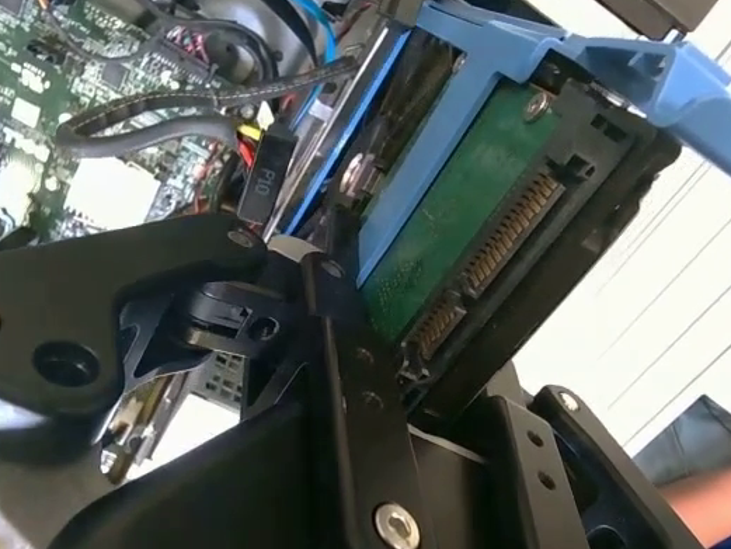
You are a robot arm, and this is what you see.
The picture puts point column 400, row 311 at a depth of one hundred sixteen millimetres.
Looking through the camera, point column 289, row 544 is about sixty-six millimetres away.
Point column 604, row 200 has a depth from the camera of ninety millimetres.
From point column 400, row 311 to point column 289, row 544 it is fifty-eight millimetres.
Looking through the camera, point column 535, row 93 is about one hundred four millimetres away.
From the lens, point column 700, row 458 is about six hundred seventy-five millimetres away.
